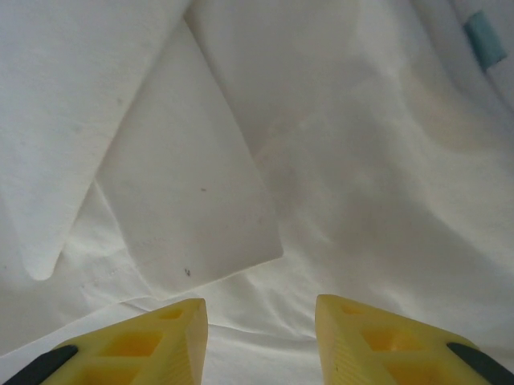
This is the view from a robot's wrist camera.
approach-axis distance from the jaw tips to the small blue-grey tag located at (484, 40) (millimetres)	21
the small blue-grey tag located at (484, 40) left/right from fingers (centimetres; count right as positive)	5.8
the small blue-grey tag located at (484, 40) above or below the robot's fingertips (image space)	above
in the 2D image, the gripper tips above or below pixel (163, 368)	above
